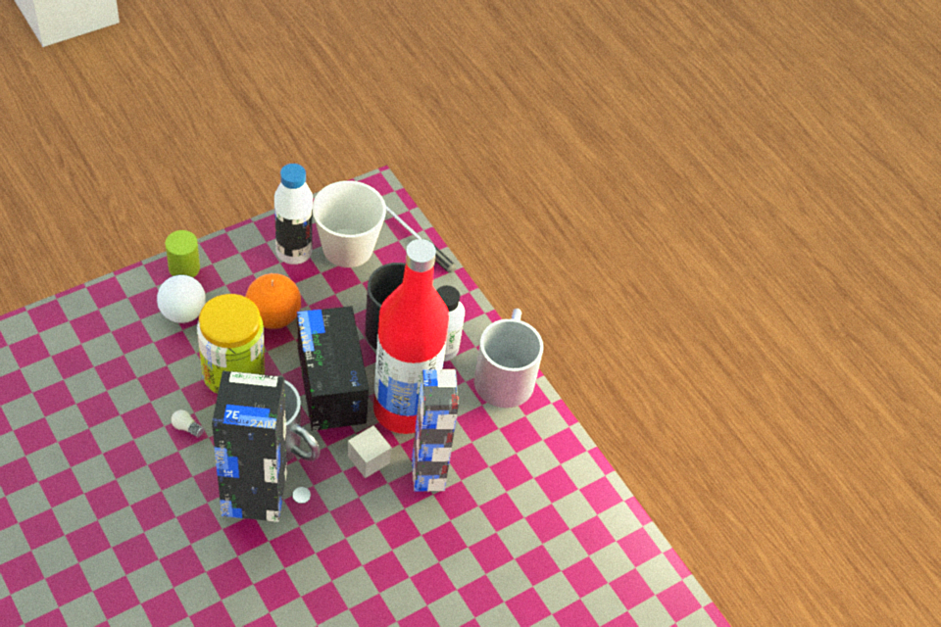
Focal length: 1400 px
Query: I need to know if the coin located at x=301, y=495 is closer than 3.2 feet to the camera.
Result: No
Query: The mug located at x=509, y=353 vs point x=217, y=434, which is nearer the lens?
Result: Point x=217, y=434
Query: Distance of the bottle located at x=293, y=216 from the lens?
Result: 5.6 feet
